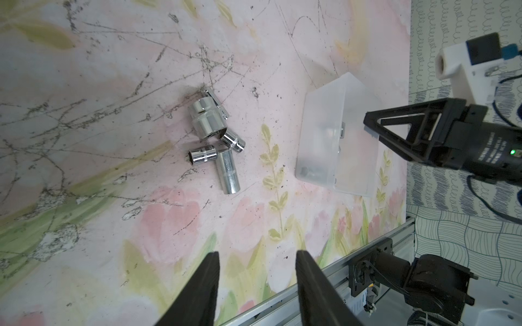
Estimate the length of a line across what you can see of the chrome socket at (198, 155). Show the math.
Physical size ≈ 2.8 cm
Edges: (189, 158), (216, 151)
Size in the image = √((216 − 189)² + (158 − 151)²) = 28 px
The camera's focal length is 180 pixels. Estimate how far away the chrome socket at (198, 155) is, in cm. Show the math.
Depth = focal length × physical size / size in the image = 180 × 2.8 / 28 = 18.0 cm
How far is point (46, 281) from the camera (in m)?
0.14
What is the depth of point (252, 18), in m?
0.23
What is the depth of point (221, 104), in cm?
20.4
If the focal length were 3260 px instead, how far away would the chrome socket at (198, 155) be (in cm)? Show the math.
Depth = focal length × physical size / size in the image = 3260 × 2.8 / 28 = 326.0 cm
